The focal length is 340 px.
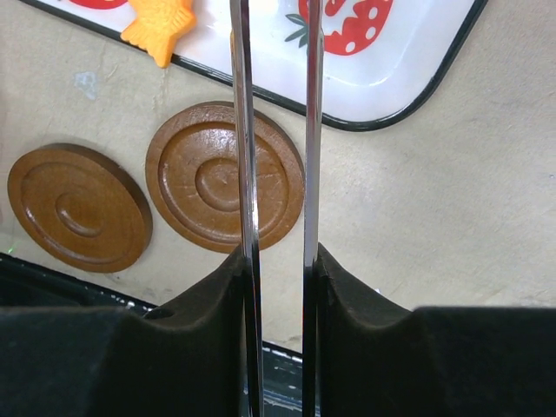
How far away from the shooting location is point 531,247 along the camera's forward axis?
0.234m

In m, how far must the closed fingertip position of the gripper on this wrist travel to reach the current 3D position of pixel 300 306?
0.154

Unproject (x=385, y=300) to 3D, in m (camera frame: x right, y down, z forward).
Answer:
(0.025, 0.022, 0.085)

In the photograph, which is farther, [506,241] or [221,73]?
[506,241]

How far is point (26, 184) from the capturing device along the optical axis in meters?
0.250

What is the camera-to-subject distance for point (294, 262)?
26.7cm

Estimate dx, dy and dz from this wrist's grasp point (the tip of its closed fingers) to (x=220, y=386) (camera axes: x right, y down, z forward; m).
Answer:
(-0.011, 0.019, -0.082)

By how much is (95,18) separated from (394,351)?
0.724ft

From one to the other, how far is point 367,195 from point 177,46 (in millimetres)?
147

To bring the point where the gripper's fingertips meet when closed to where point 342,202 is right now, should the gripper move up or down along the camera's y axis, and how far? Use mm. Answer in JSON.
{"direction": "up", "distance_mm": 23}

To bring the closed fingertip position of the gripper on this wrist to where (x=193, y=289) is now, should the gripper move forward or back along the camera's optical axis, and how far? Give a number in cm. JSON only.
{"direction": "back", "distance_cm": 5.6}

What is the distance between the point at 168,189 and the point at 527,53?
229mm

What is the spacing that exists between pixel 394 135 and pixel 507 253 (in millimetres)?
121

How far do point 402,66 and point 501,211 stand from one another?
0.391 feet

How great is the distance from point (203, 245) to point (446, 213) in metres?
0.173

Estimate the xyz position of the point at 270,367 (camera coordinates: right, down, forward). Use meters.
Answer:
(-0.013, 0.148, 0.326)

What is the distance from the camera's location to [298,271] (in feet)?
0.888

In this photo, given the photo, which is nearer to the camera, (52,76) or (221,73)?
(221,73)

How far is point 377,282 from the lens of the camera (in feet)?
0.874

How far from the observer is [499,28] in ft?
0.575

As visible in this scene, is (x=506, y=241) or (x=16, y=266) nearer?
(x=506, y=241)

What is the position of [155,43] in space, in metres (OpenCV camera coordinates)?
(-0.066, -0.087, 0.175)

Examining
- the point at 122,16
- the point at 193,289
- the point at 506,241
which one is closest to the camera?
the point at 193,289

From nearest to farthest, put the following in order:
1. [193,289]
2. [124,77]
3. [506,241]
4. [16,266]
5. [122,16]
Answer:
[193,289], [122,16], [124,77], [506,241], [16,266]

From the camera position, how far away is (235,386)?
8.5 cm

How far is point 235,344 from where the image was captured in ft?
0.283

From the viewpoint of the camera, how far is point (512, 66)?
18.3cm
